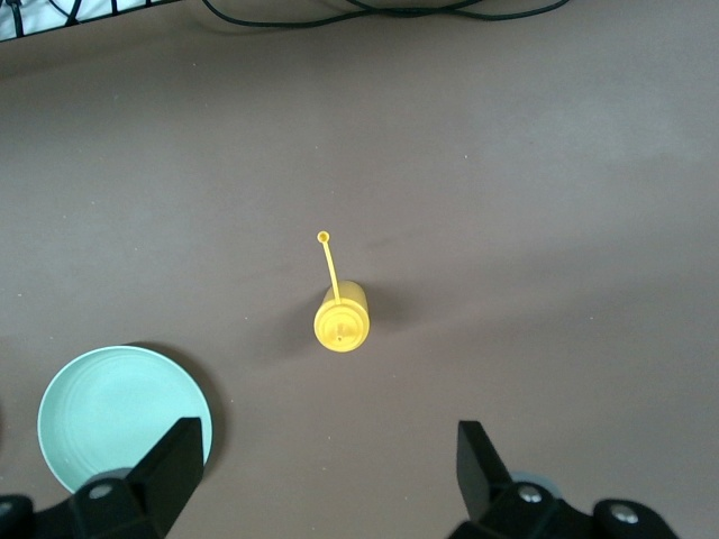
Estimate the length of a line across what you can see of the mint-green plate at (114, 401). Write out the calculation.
True size ≈ 19.2 cm
Edges: (39, 431), (202, 393)
Apparent size = sqrt((202 - 39)^2 + (431 - 393)^2) = 167 px
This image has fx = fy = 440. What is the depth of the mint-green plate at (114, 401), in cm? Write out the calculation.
Depth = focal length * true size / apparent size = 440 * 19.2 / 167 = 50.6 cm
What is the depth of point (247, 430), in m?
0.527
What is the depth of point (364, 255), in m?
0.511
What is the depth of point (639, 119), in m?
0.503
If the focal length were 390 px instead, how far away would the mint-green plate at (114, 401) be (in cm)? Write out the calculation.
Depth = focal length * true size / apparent size = 390 * 19.2 / 167 = 44.8 cm
